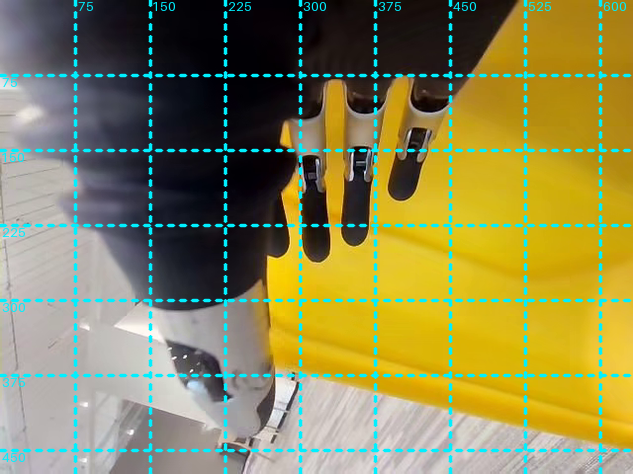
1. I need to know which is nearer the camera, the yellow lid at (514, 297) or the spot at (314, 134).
The spot at (314, 134)
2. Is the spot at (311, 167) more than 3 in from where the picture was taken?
Yes
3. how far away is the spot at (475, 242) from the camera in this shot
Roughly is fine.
8 in
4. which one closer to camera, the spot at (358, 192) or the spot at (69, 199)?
The spot at (69, 199)
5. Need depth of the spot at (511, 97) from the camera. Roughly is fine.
6 in
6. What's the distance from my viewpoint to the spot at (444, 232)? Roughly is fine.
8 in
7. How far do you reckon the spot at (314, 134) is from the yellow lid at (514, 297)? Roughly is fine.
7 in
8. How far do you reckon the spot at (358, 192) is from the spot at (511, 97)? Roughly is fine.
4 in
